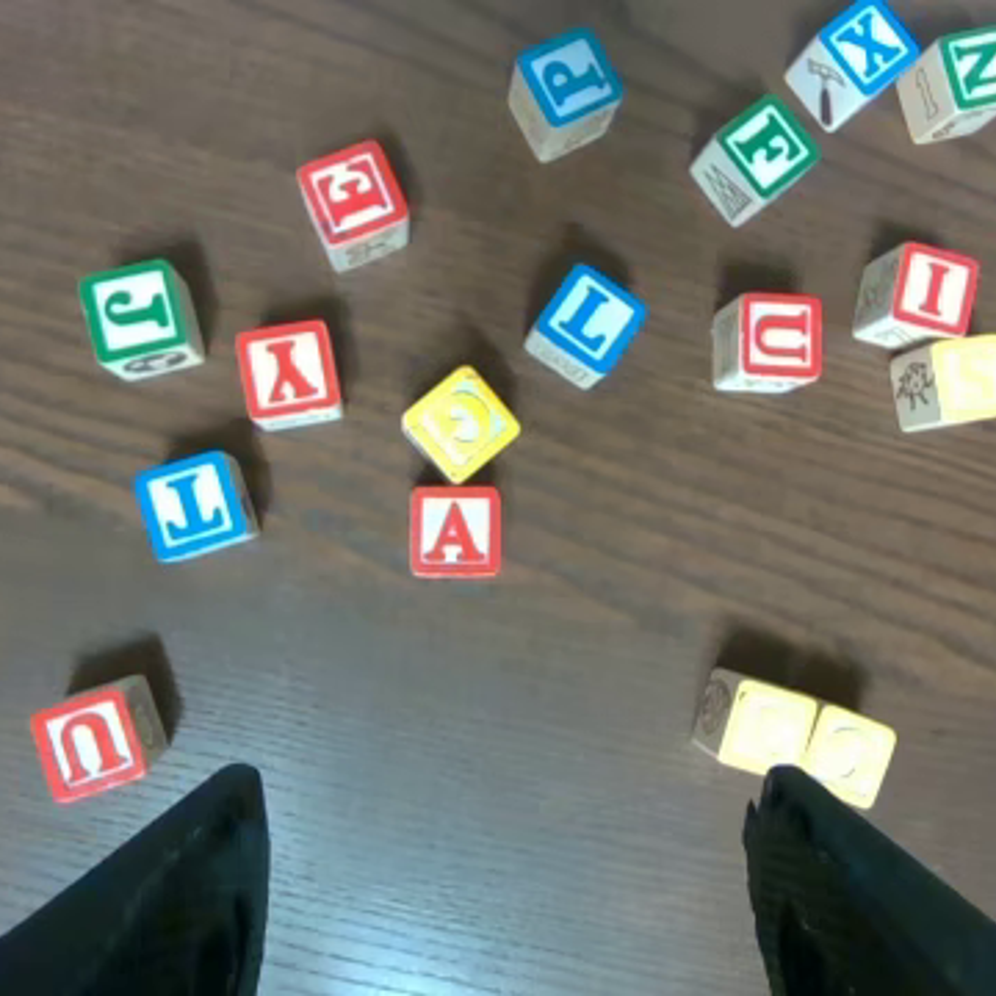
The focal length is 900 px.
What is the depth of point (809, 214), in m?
0.356
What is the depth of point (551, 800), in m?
0.334
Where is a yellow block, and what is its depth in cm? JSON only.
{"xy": [460, 427], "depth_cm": 30.6}
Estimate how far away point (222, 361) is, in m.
0.327
